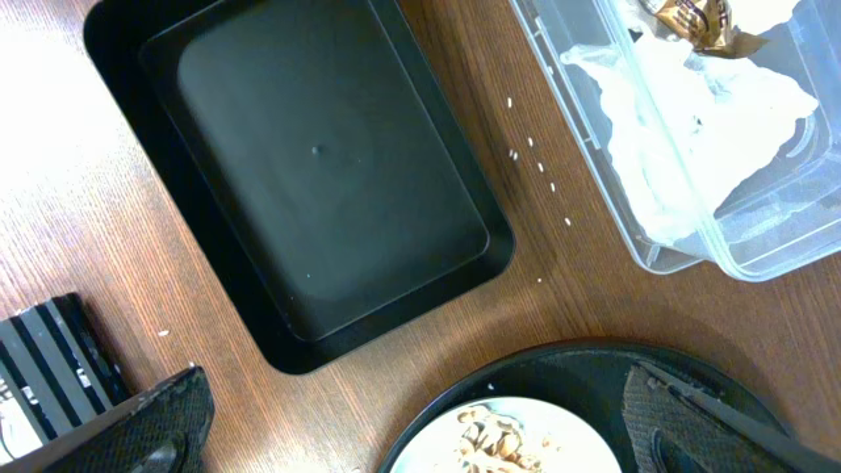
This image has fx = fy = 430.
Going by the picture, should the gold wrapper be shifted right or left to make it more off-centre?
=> right
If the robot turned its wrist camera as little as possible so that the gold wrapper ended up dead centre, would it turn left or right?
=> right
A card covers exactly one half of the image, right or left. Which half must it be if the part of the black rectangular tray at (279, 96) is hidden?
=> left
